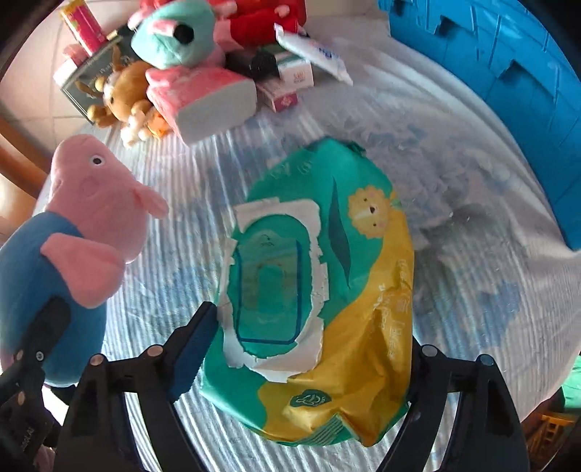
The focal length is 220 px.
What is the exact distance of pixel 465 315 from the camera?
0.391ft

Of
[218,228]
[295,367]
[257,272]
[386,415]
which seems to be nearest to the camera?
[386,415]

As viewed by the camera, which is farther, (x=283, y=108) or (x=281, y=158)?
(x=283, y=108)

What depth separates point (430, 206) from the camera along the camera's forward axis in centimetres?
15.0

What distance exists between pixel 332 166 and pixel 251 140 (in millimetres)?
129

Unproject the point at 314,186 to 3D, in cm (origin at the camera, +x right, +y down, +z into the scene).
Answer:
(1.3, -3.0, 11.1)

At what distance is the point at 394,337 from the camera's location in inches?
2.81

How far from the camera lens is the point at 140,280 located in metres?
0.171

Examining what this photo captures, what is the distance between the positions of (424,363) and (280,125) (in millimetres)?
224

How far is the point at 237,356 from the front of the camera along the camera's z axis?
94mm

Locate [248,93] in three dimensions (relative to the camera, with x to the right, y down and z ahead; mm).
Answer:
(-42, -155, 187)

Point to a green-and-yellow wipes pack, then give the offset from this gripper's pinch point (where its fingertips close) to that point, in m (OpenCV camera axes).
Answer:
(327, 291), offset (0.015, -0.017, -0.036)

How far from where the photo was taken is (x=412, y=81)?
198 mm

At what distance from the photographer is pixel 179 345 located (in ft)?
0.239

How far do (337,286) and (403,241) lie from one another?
0.034 m

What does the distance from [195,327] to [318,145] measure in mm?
110

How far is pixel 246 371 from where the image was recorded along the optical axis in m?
0.089

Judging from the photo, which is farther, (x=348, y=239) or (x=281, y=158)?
(x=281, y=158)
